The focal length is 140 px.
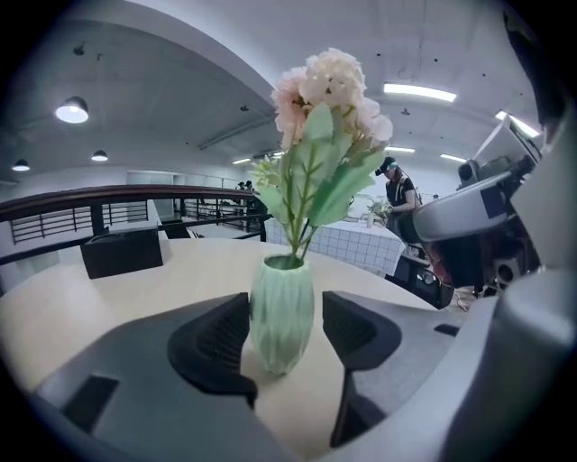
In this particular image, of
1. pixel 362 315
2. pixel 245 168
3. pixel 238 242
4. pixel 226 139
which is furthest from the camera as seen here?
pixel 245 168

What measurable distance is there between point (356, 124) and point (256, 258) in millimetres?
381

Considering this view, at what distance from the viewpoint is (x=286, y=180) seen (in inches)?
3.15

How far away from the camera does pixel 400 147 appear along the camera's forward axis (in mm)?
3128

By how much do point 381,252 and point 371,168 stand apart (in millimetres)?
940

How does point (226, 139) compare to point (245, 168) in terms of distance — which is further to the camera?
point (245, 168)

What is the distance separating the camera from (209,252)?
39.7 centimetres

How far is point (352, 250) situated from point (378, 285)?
0.661 metres

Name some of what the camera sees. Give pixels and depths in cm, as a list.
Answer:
- vase (281,310): 7.7 cm

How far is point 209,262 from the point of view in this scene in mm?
332

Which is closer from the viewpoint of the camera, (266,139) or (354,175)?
(354,175)

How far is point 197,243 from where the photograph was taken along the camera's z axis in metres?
0.457

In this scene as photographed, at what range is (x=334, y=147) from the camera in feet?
0.225

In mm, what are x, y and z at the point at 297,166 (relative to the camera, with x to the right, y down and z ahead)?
(6, -37, 75)

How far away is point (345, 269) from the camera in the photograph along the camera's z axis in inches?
13.96

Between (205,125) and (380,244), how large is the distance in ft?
16.362

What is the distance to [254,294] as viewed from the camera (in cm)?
8.4

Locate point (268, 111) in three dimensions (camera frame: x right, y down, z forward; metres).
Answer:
(-0.475, -2.828, 2.636)
